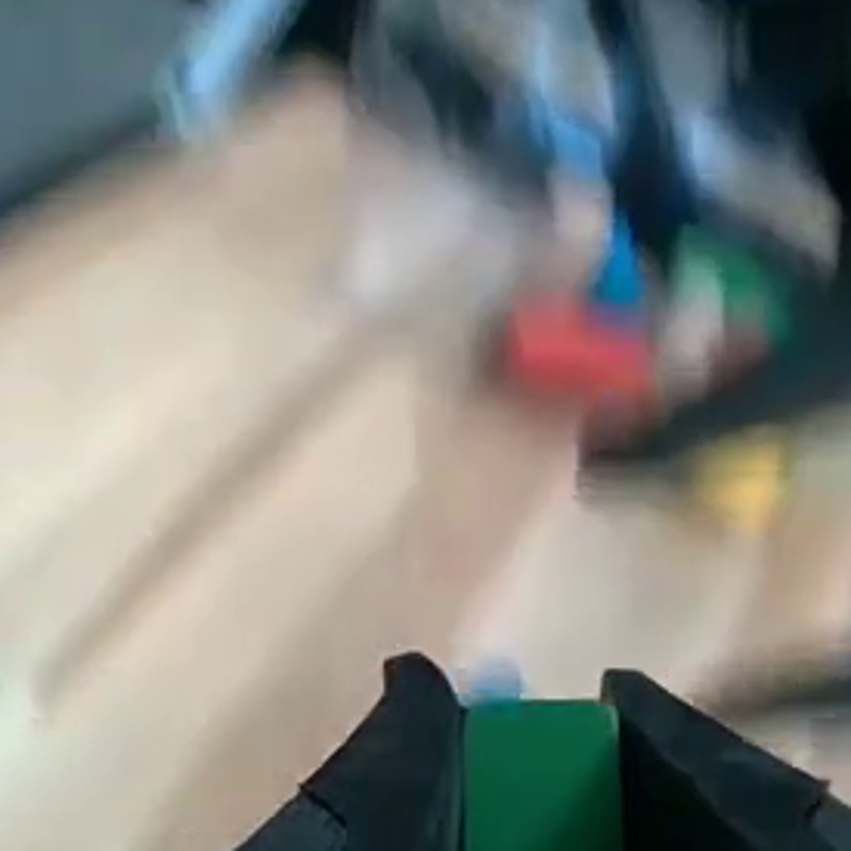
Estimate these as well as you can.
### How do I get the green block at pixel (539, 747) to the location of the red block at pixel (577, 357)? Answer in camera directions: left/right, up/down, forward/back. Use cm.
5.0 right, 9.5 up and 33.0 forward

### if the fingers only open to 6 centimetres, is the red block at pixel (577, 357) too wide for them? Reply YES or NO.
NO.

